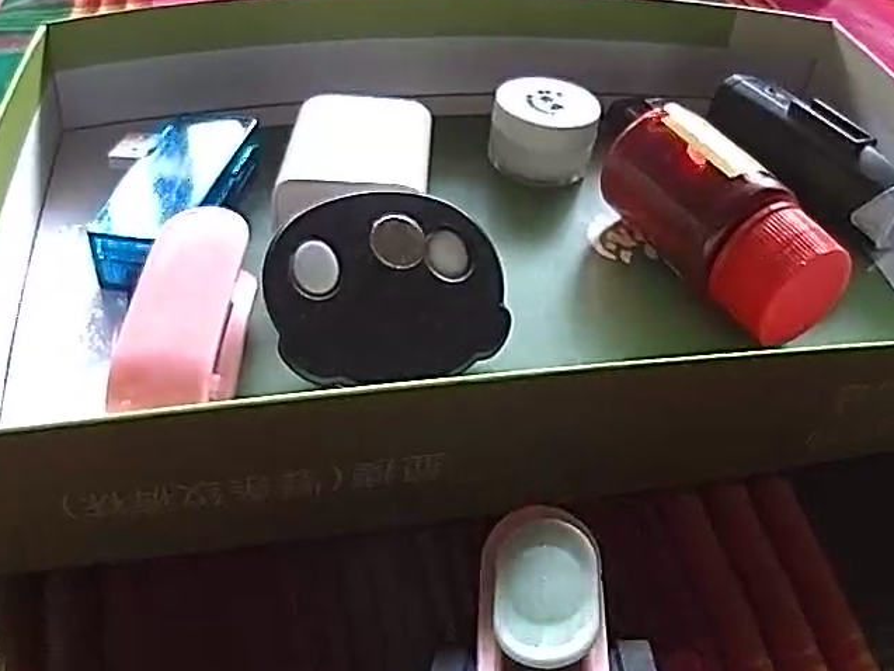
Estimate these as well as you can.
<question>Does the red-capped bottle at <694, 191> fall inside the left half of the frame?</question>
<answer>no</answer>
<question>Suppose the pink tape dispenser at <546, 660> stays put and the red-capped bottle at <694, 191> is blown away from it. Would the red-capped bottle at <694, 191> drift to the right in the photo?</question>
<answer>yes</answer>
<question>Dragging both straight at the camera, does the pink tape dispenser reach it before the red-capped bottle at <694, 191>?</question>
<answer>yes</answer>
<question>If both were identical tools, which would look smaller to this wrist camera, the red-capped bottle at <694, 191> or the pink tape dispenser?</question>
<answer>the red-capped bottle</answer>
